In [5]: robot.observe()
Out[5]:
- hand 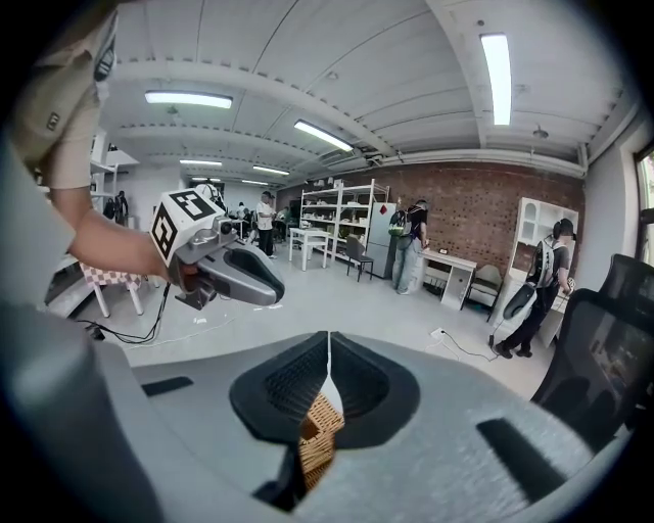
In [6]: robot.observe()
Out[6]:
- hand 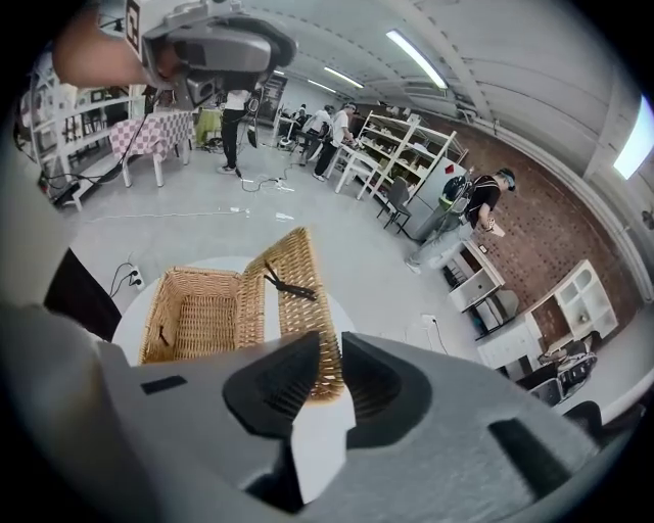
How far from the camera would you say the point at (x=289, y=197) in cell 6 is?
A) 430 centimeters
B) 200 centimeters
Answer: B) 200 centimeters
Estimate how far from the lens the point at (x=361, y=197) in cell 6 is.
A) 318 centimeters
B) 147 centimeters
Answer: A) 318 centimeters
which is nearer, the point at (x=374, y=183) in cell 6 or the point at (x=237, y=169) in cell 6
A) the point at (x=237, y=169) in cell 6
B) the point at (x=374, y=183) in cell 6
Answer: A) the point at (x=237, y=169) in cell 6
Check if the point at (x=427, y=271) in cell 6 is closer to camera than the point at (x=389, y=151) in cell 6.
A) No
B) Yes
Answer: B) Yes
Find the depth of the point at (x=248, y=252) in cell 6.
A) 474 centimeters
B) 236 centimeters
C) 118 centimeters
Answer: C) 118 centimeters
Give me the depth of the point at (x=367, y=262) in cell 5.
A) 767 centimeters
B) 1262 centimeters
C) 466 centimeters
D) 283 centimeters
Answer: D) 283 centimeters
